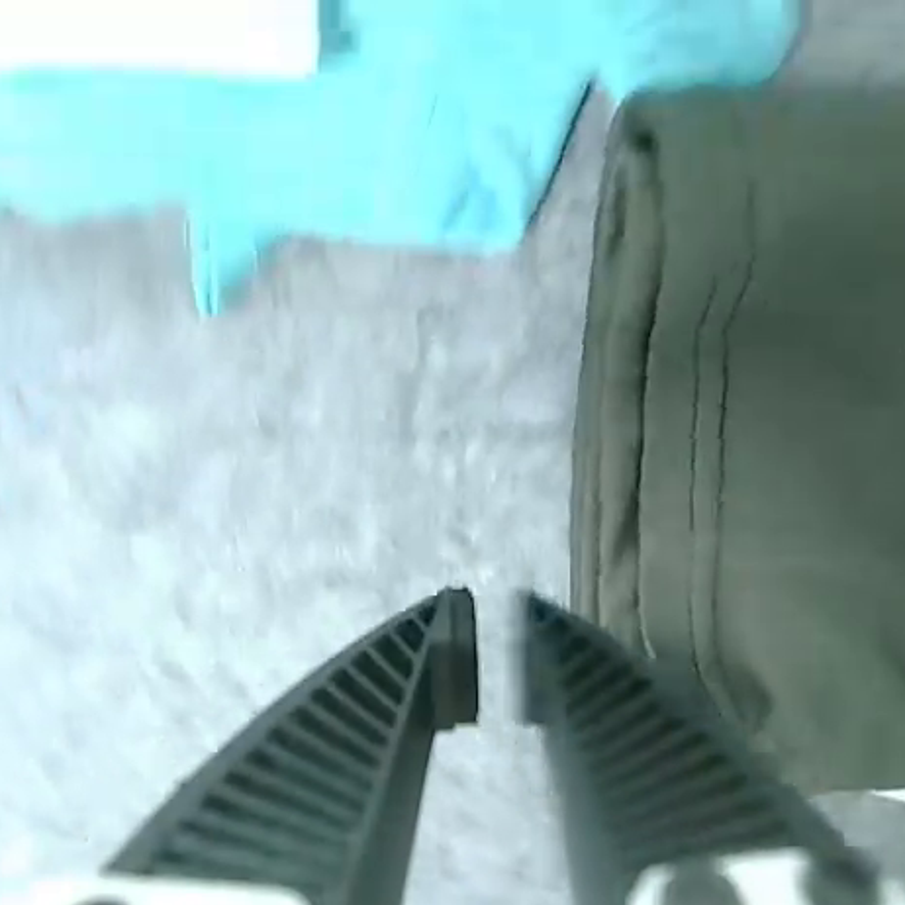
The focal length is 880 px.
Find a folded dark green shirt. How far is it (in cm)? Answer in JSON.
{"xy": [845, 392], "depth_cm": 19.7}
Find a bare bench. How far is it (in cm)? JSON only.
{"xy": [142, 492], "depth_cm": 21.0}
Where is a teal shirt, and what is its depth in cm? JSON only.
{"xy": [455, 118], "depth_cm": 18.0}
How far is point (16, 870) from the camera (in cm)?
22.7
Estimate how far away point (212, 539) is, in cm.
21.1
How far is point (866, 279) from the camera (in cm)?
19.4
